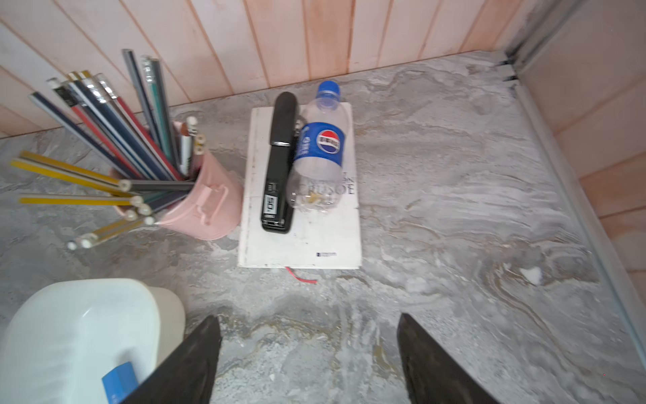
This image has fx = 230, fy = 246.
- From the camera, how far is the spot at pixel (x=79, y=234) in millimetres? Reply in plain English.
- About 332 millimeters.
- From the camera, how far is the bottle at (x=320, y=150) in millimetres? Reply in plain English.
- About 246 millimeters.
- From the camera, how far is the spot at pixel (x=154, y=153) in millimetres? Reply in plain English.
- About 212 millimeters.
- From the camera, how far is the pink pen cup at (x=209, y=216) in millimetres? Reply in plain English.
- About 242 millimeters.
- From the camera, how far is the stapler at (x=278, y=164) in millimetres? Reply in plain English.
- About 260 millimeters.
